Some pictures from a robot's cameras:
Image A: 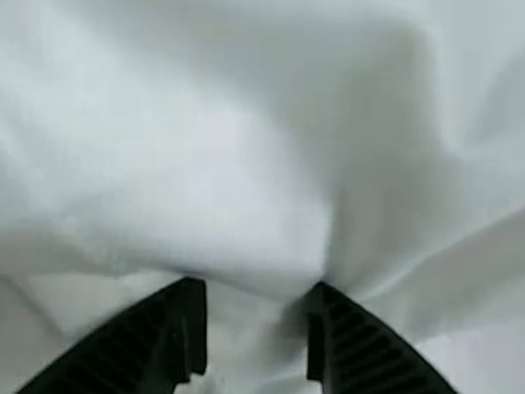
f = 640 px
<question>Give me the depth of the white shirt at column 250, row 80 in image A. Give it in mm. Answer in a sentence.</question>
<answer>The white shirt at column 250, row 80 in image A appears at a camera distance of 148 mm.</answer>
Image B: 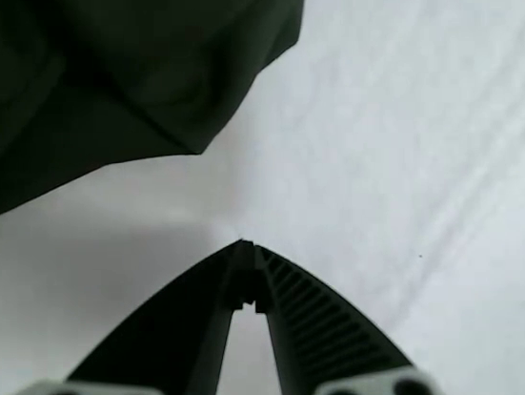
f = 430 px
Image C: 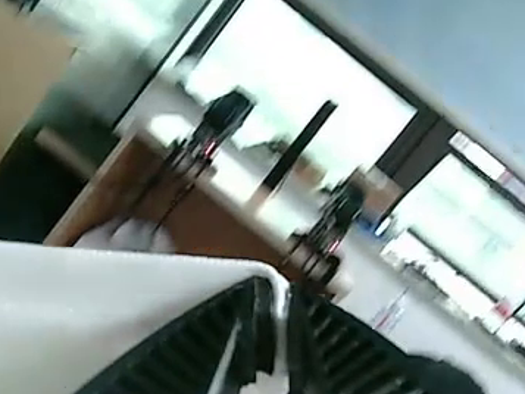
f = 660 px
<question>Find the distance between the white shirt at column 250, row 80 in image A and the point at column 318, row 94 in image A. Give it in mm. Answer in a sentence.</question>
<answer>Going straight from the white shirt at column 250, row 80 in image A to the point at column 318, row 94 in image A covers 17 mm.</answer>
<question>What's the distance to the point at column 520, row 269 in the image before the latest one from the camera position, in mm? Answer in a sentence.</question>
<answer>The camera is separated from the point at column 520, row 269 in the image before the latest one by 138 mm.</answer>
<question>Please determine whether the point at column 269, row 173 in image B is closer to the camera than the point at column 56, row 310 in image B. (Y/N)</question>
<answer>Y</answer>
